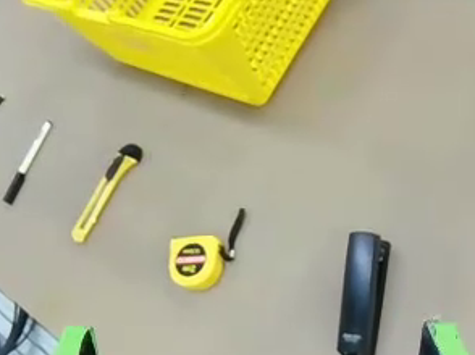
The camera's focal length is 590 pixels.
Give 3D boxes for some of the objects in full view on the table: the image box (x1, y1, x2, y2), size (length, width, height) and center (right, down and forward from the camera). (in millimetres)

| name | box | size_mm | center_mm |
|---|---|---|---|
| yellow tape measure | [170, 208, 246, 290] | [98, 65, 24] | [-27, 86, 633] |

